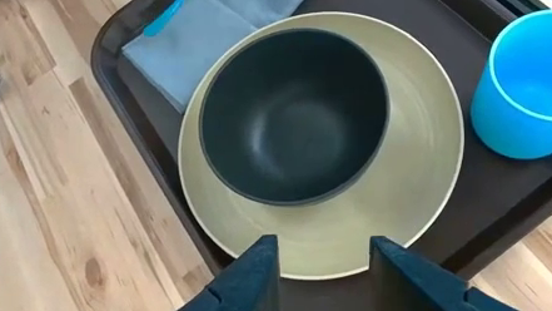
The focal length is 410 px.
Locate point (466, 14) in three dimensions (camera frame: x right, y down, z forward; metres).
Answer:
(0.185, -0.136, 0.396)

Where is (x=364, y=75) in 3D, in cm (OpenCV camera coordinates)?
(7.1, -6.2, 32.4)

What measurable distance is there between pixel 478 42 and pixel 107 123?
1.303 feet

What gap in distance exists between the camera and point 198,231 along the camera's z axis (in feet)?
1.210

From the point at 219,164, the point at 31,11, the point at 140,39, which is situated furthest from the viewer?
the point at 31,11

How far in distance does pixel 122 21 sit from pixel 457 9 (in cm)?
36.9

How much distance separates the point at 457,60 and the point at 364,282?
225mm

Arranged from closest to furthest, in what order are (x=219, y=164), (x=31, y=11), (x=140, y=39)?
(x=219, y=164)
(x=140, y=39)
(x=31, y=11)

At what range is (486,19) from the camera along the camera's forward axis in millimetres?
381

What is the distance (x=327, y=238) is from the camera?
1.142 ft

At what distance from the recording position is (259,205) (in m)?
0.371

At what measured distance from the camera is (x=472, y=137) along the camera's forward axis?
0.352 meters

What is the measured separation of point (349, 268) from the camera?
1.061 feet

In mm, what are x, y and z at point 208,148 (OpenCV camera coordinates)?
(-53, -5, 326)

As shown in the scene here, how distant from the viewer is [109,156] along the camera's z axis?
0.449 metres

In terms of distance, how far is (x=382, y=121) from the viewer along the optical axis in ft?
0.989

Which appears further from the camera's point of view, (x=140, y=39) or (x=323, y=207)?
(x=140, y=39)

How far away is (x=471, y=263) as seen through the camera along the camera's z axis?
0.304 m

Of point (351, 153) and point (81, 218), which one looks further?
point (81, 218)

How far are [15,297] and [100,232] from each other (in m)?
0.110

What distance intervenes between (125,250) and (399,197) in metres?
0.268

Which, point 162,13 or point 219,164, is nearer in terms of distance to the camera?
point 219,164

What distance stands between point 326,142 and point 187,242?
16.3cm
